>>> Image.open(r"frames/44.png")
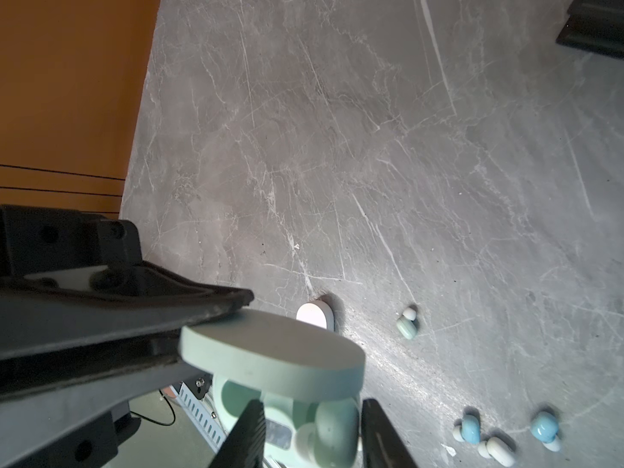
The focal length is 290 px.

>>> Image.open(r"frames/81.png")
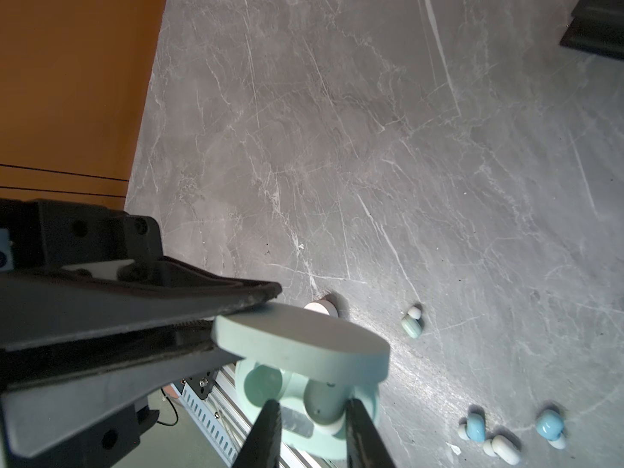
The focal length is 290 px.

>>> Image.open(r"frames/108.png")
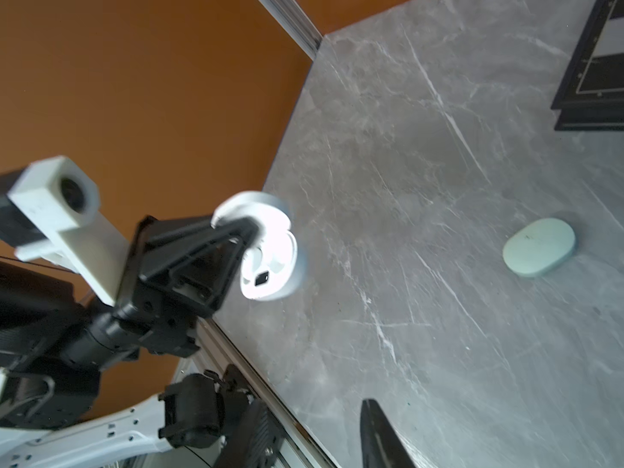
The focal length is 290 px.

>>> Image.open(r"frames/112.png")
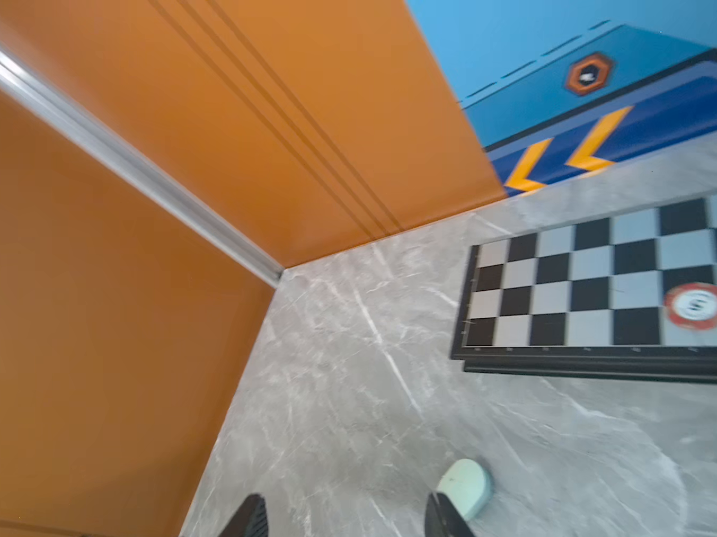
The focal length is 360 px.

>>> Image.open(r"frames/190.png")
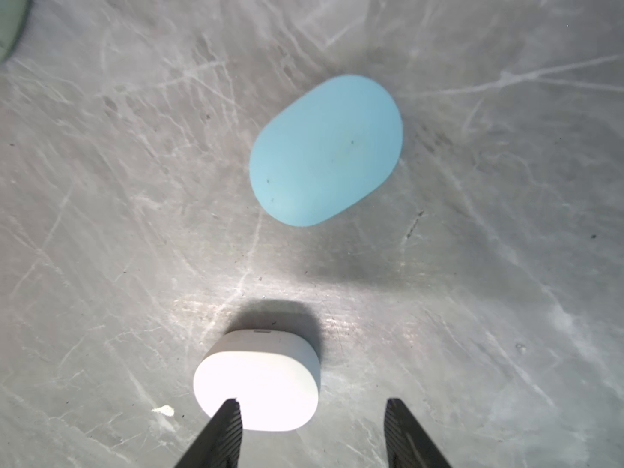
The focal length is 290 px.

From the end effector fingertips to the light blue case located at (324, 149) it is 8.5 centimetres.
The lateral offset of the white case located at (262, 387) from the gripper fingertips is 2.2 centimetres to the left.
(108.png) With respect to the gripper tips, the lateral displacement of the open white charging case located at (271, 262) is 2.5 centimetres to the left.
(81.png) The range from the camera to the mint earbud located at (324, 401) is 10.8 centimetres.
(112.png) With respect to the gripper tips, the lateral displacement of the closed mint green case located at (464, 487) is 12.3 centimetres to the right.
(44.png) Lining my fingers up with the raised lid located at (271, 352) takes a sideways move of 1.0 centimetres to the left.
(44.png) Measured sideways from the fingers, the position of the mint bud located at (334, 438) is 0.8 centimetres to the right.
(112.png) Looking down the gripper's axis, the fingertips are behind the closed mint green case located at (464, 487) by 18.1 centimetres.
